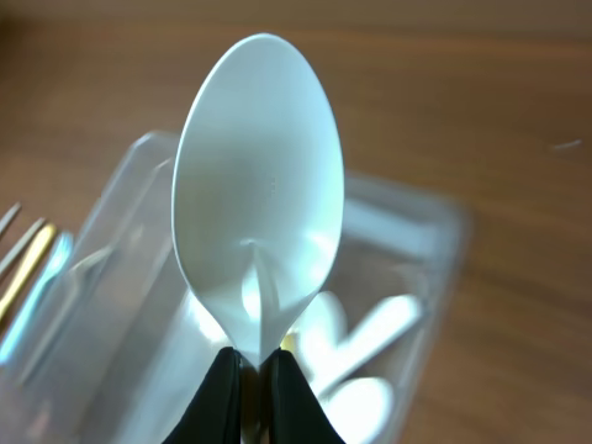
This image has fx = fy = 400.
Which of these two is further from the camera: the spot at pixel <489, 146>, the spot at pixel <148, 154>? the spot at pixel <148, 154>
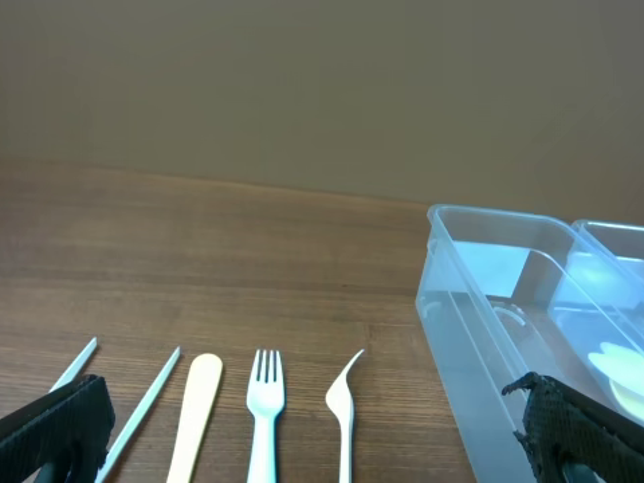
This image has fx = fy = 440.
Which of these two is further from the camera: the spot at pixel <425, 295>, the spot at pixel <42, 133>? the spot at pixel <42, 133>
